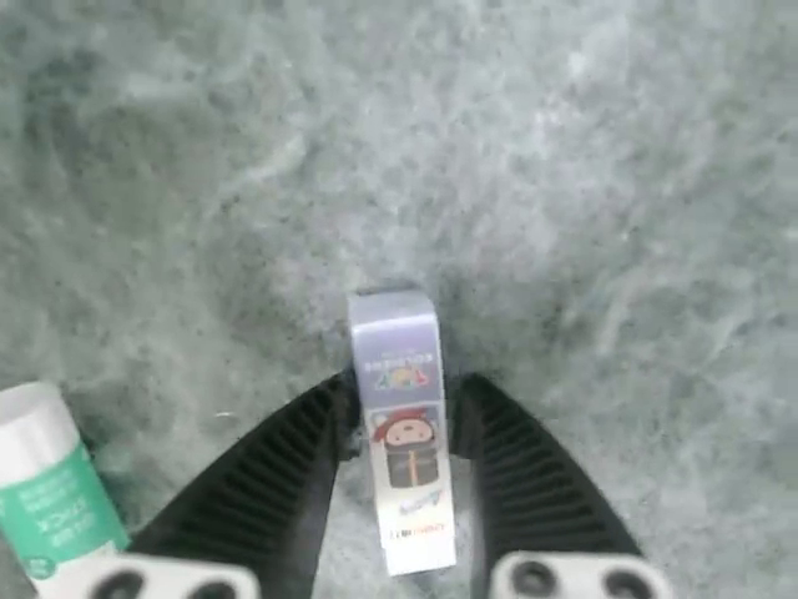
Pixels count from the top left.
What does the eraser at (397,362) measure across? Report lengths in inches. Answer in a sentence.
The estimated width of the eraser at (397,362) is 0.7 inches.
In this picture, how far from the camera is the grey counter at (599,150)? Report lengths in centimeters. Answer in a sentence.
The estimated depth of the grey counter at (599,150) from the camera is 10.7 centimeters.
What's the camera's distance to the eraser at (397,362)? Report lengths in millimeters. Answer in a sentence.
Measured from the camera, the eraser at (397,362) is 112 millimeters away.
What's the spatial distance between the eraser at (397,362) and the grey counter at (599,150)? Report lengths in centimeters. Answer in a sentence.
The direct distance between the eraser at (397,362) and the grey counter at (599,150) works out to 5.6 centimeters.
